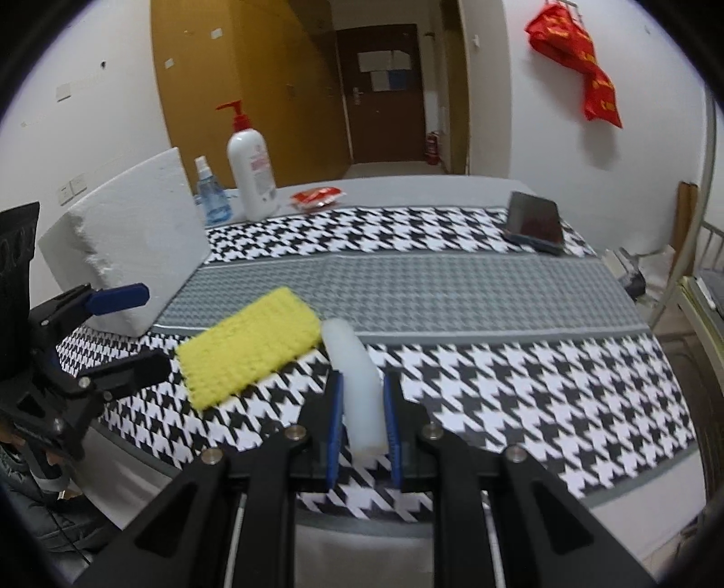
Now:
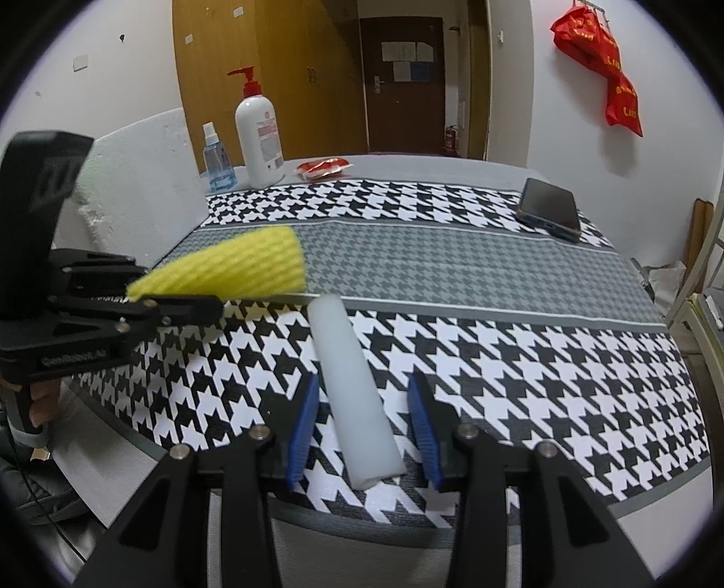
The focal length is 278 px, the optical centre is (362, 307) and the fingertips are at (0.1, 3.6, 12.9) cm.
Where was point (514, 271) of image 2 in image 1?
[503, 293]
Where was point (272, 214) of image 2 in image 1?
[274, 250]
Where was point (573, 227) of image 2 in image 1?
[557, 241]
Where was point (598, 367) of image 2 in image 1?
[582, 375]
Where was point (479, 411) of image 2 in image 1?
[479, 424]
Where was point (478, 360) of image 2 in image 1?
[475, 381]
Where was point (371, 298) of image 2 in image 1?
[379, 332]
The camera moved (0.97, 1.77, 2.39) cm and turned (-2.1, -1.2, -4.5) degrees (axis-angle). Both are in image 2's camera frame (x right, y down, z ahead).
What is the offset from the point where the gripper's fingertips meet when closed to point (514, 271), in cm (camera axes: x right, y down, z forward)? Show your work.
Match in image 1: (503, 293)
Lens distortion: too large to triangulate
Estimated depth ~ 18.9 cm
Right of the camera ~ 11.6 cm
Down from the camera ~ -2.8 cm
From the fingertips = (right, down, depth) - fingertips = (11.6, -2.8, 18.9) - (0.1, 3.6, 12.9) = (11.5, -6.4, 6.0) cm
Between the fingers? no
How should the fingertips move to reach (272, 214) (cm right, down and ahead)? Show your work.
Match in image 1: (274, 250)
Lens distortion: too large to triangulate
Estimated depth ~ 29.4 cm
Right of the camera ~ -10.3 cm
Down from the camera ~ -10.7 cm
From the fingertips = (right, down, depth) - fingertips = (-10.3, -10.7, 29.4) - (0.1, 3.6, 12.9) = (-10.4, -14.3, 16.5) cm
Between the fingers? no
